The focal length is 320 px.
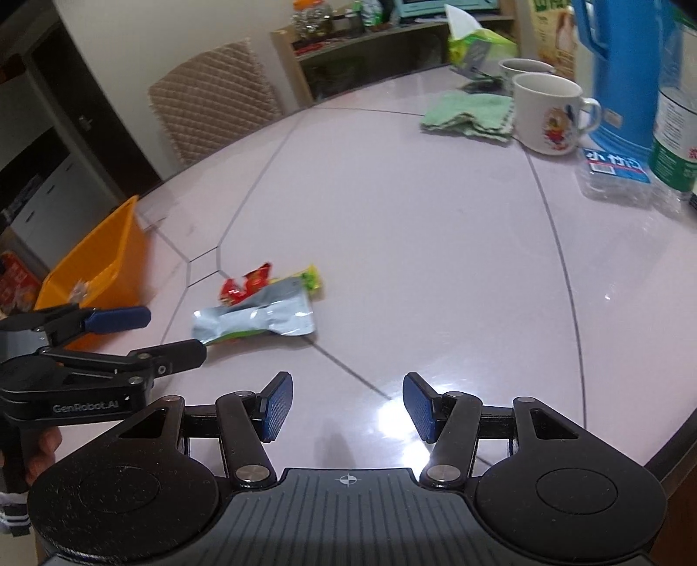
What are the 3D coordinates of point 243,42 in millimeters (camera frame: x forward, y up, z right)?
(826, 907, -370)

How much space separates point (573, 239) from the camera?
9.42 inches

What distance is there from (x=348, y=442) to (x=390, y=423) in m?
0.031

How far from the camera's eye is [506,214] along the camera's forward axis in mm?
277

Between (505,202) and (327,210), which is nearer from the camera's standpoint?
(505,202)

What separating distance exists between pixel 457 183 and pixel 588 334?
0.207m

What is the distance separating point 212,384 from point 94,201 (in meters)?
3.163

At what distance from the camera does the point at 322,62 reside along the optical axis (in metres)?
1.131

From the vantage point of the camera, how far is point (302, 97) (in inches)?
40.29

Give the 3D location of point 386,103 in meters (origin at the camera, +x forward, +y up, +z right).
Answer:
(0.494, 0.347, 0.066)

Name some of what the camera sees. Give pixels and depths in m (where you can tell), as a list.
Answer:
- white cartoon-printed mug [549, 113]: 0.256 m
- crumpled green cloth [471, 113]: 0.343 m
- pale worktop [435, 243]: 0.280 m
- tall blue jug [623, 65]

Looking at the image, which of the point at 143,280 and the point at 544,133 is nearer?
the point at 544,133

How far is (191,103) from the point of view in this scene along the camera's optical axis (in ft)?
3.068

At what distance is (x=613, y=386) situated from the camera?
0.165 metres

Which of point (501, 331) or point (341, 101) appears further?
point (341, 101)

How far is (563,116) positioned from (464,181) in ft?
0.471

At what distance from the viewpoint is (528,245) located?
251 mm

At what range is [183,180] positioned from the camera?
55.8cm
